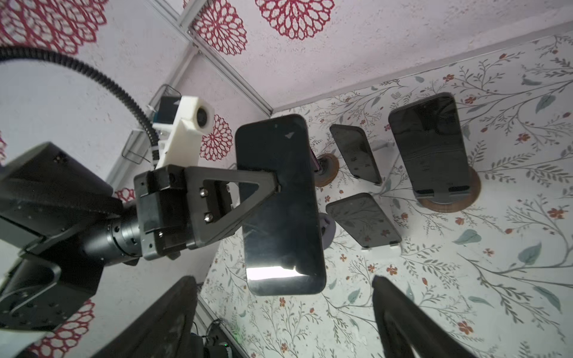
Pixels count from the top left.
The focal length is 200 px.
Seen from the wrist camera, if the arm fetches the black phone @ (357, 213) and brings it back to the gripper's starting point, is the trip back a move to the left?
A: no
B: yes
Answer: B
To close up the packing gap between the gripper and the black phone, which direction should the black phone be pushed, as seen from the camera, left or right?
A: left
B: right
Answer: A
